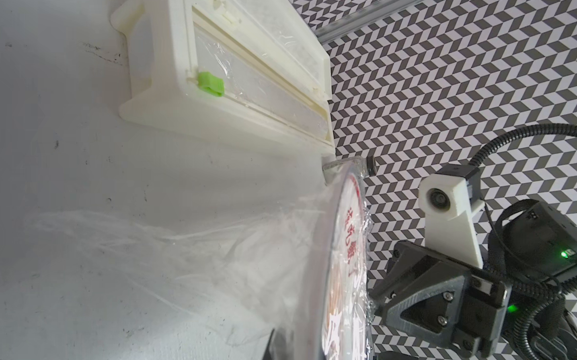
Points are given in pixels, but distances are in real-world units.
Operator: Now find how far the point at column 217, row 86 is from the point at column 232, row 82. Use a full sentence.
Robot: As the crow flies, the point at column 232, row 82 to the point at column 217, row 86 is 35 mm.
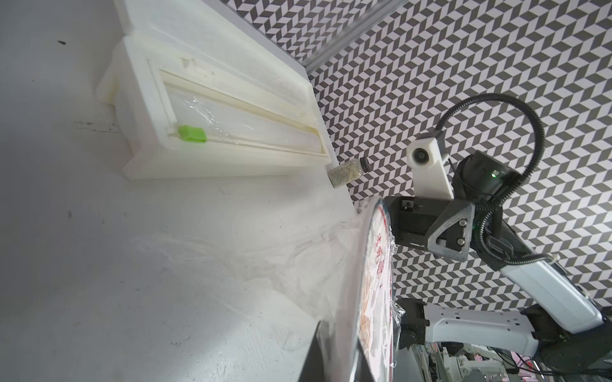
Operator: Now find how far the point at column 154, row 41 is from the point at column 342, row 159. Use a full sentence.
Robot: As the crow flies, the point at column 342, row 159 to the point at column 154, row 41 is 673 mm.
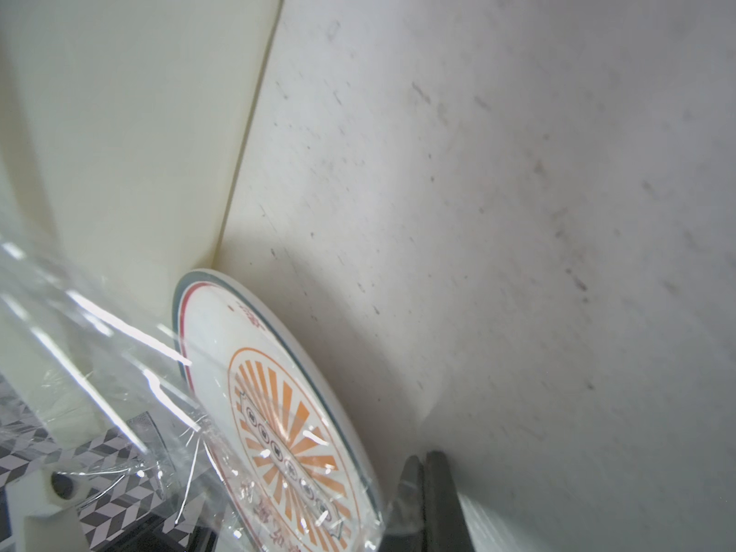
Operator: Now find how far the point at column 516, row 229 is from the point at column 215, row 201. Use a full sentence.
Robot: As the crow flies, the point at column 215, row 201 to the point at column 516, row 229 is 115 mm.
